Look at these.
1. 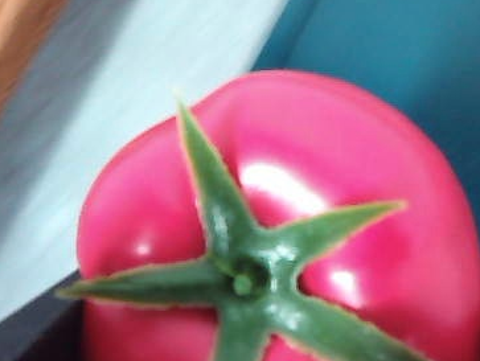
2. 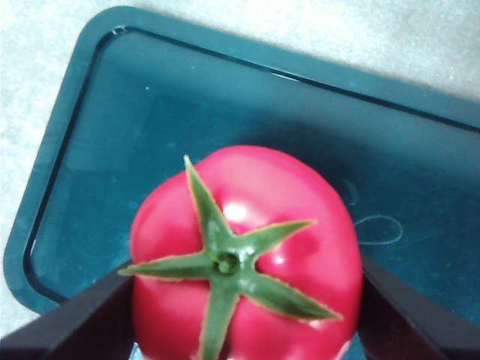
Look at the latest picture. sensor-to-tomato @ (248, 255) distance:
7.8 cm.
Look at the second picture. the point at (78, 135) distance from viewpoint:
17.5 cm.
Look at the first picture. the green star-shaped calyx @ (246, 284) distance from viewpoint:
7.9 cm.
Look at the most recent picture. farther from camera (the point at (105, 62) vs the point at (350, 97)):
The point at (105, 62).
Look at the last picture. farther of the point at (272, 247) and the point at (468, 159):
The point at (468, 159).
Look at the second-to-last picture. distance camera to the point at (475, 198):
24.1 cm.
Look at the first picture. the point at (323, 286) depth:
8.0 cm.
